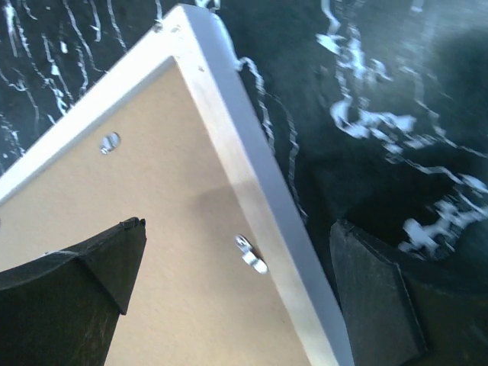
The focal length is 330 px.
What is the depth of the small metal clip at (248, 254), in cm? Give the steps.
Physical size ≈ 2.4 cm
Endpoints: (235, 237), (263, 273)
Apparent size = sqrt((263 - 235)^2 + (273 - 237)^2) = 46 px
Depth = focal length * physical size / apparent size = 330 * 2.4 / 46 = 17.2 cm
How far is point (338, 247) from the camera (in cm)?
13.6
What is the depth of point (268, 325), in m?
0.18
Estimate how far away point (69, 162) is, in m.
0.23
